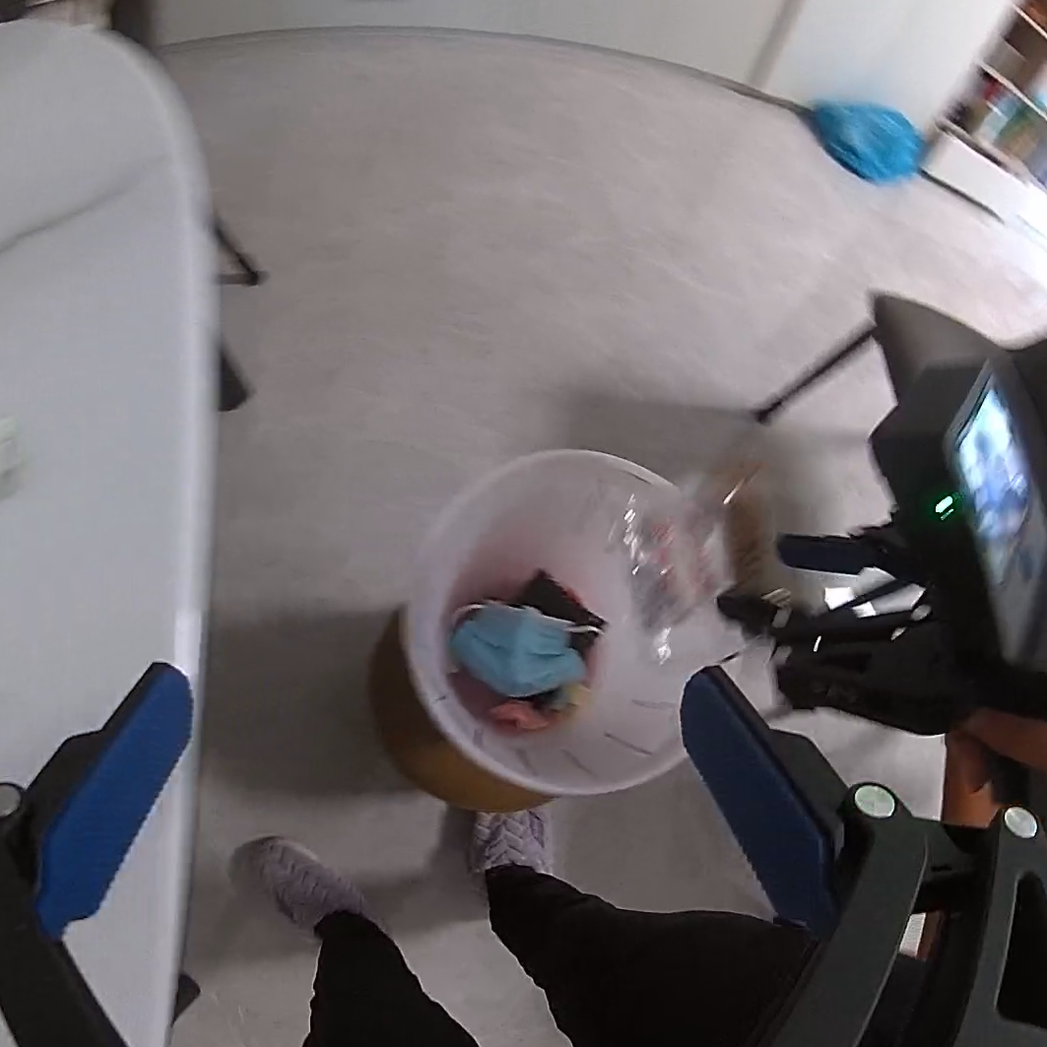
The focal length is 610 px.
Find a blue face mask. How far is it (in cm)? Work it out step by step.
Position in the image: (514, 650)
Opposite edges: (501, 603), (530, 697)
Span in the image = √((530 - 501)² + (697 - 603)²) = 98 px
Real span ≈ 9.8 cm
Depth = focal length · real span / span in the image = 610 · 9.8 / 98 = 61.0 cm
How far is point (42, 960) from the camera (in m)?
0.041
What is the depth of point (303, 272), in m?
1.139
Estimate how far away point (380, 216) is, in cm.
119.6
